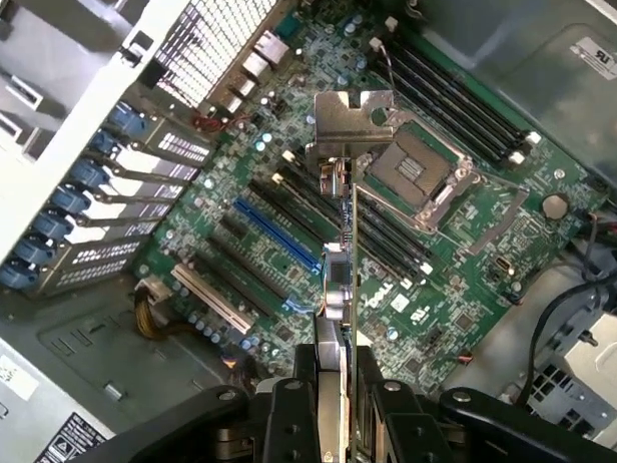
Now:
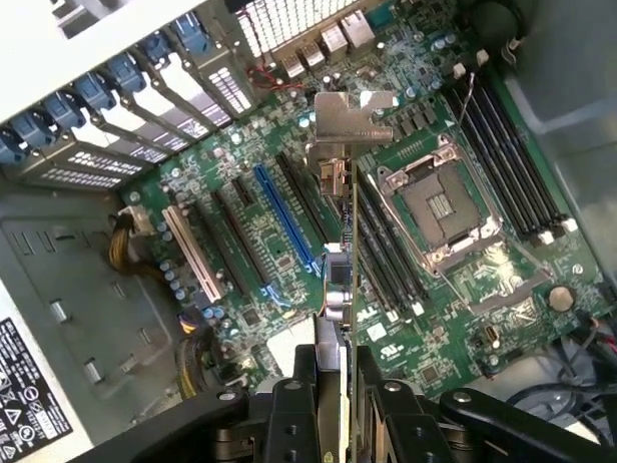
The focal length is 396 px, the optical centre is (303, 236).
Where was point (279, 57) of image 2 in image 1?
[216, 100]
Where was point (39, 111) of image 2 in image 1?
[33, 234]
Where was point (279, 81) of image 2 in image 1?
[225, 120]
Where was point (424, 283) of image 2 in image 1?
[424, 242]
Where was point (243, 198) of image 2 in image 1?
[236, 233]
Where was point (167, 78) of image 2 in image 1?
[124, 163]
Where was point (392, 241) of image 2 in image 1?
[380, 217]
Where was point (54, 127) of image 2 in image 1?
[50, 242]
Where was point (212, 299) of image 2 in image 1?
[244, 330]
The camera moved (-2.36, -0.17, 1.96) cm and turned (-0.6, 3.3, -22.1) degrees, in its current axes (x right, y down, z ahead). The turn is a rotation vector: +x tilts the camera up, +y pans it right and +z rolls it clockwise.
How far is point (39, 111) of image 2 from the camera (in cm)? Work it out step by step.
Match in image 1: (33, 234)
Lens distortion: small
Without the rotation = (33, 234) rotated by (0.6, -3.3, 22.1) degrees = (21, 120)
Shift in x = 21 − 39 = -18 px
Pixels from centre = 21 − 303 = -282 px
Depth = (focal length × move right − pixels from centre × move ahead) ÷ shift = (396 × (-2.36) − (-282) × 1.96) ÷ (-18) = (-934.56 − (-552.72)) ÷ (-18) = -381.84 ÷ (-18) = 21.2 cm
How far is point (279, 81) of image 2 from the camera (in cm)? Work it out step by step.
Match in image 1: (225, 120)
Lens distortion: small
Without the rotation = (225, 120) rotated by (0.6, -3.3, 22.1) degrees = (252, 89)
Shift in x = 252 − 279 = -27 px
Pixels from centre = 252 − 303 = -51 px
Depth = (focal length × move right − pixels from centre × move ahead) ÷ shift = (396 × (-2.36) − (-51) × 1.96) ÷ (-27) = (-934.56 − (-99.96)) ÷ (-27) = -834.6 ÷ (-27) = 30.9 cm
